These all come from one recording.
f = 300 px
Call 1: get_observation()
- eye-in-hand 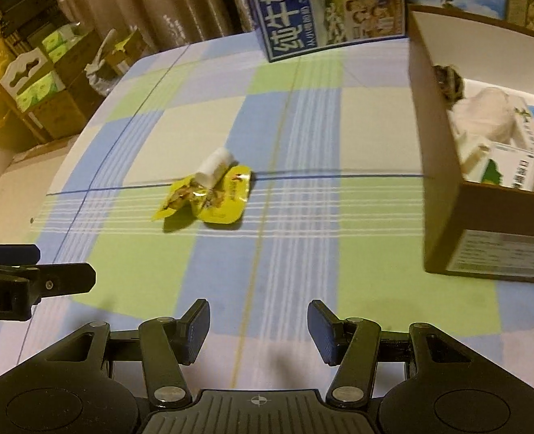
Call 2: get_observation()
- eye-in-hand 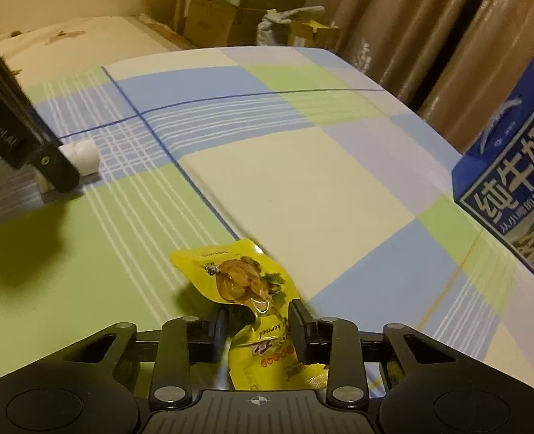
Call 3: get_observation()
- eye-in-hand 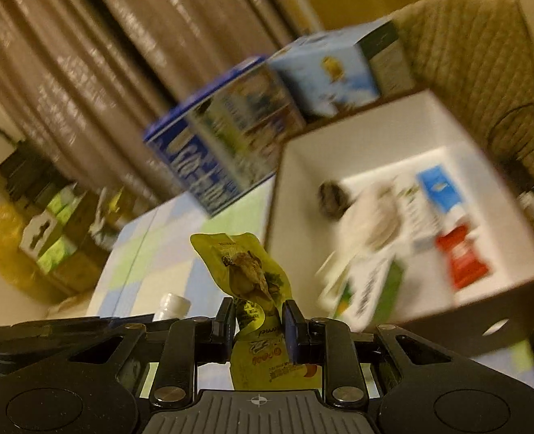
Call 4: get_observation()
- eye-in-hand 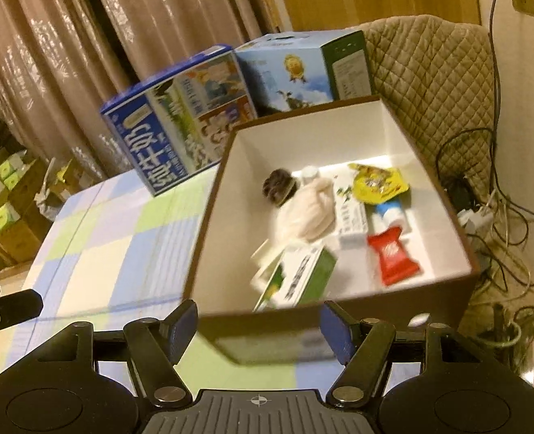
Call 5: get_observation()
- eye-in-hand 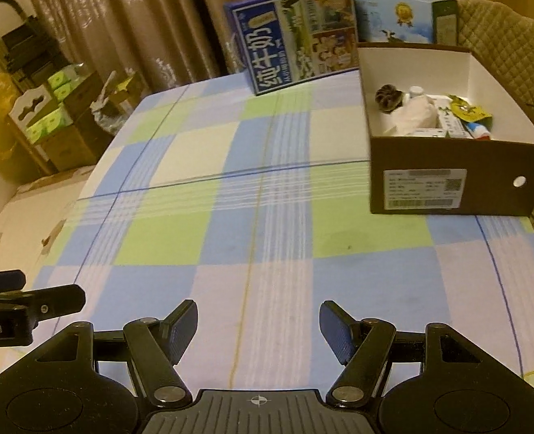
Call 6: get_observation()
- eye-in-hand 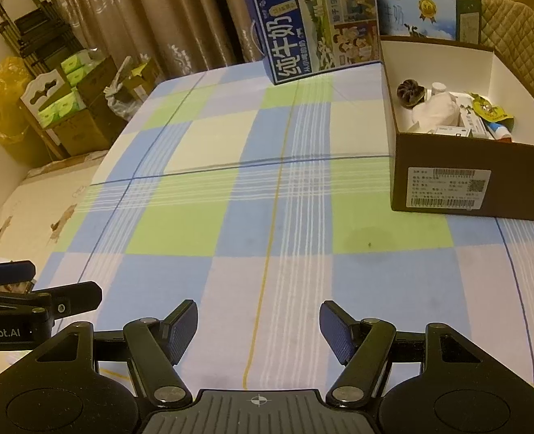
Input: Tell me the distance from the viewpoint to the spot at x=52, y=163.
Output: 1361 mm
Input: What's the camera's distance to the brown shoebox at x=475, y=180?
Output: 286 mm
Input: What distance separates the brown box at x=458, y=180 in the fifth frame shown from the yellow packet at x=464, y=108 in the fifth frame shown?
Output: 249 mm
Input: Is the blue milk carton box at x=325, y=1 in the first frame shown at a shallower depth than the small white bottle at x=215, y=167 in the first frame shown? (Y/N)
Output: N
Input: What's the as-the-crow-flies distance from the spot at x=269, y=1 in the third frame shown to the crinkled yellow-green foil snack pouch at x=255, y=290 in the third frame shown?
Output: 1423 mm
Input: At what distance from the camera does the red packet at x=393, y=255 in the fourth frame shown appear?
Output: 330 mm
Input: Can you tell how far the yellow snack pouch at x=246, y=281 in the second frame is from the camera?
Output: 133 mm
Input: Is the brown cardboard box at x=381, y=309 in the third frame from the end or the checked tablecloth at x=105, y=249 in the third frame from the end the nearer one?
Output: the brown cardboard box
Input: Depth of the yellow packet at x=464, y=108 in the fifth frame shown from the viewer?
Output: 444 mm
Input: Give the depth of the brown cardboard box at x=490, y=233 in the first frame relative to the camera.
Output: 167 mm
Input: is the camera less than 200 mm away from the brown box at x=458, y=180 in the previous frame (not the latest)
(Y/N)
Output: N
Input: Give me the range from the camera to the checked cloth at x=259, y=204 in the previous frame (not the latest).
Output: 438 mm
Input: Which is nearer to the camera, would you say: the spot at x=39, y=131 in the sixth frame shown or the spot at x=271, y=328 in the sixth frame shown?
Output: the spot at x=271, y=328 in the sixth frame shown
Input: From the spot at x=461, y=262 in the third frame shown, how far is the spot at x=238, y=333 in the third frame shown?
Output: 269 mm
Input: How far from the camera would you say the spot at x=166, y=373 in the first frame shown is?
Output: 62 mm
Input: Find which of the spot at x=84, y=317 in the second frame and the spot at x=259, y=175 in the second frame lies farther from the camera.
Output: the spot at x=259, y=175 in the second frame
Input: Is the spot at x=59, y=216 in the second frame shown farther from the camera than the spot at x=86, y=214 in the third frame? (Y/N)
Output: N
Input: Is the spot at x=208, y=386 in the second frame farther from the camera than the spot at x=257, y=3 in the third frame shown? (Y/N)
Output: N
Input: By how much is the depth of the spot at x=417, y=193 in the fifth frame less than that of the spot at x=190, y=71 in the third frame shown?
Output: 1103 mm
